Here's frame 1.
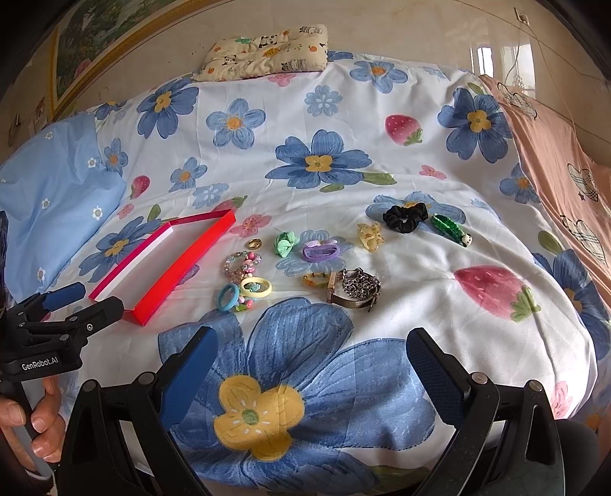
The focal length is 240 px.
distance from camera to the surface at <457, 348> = 6.9 inches.
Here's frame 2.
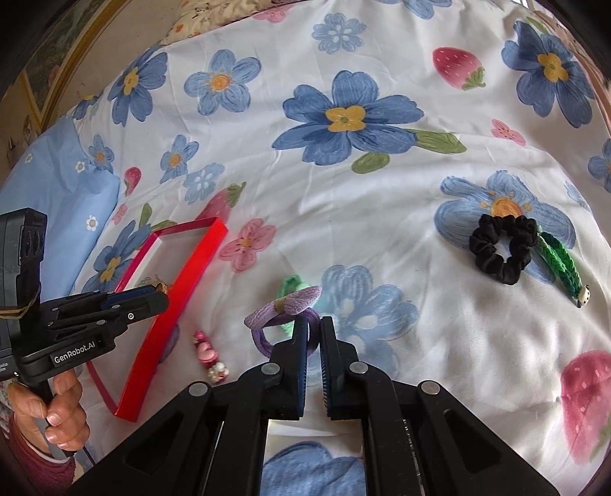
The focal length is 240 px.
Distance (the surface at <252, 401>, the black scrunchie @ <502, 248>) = 8.3 inches.
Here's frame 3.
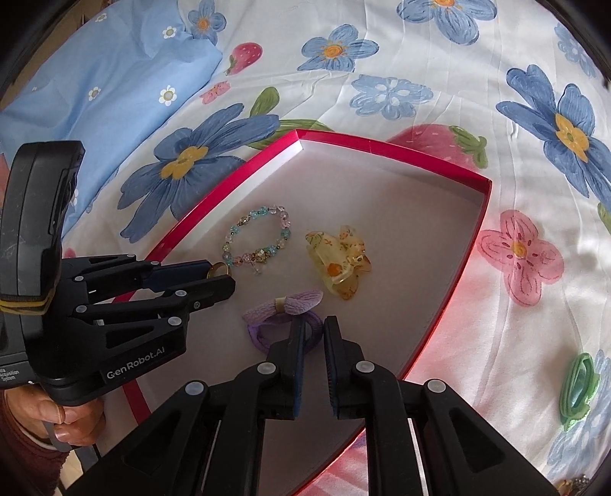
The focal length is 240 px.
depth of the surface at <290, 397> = 2.7 inches.
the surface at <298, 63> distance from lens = 12.6 inches.
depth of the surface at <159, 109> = 14.5 inches.
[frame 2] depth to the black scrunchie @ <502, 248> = 6.0 inches.
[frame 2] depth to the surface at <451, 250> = 7.0 inches.
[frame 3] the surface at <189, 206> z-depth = 9.0 inches.
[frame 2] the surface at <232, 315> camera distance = 8.6 inches.
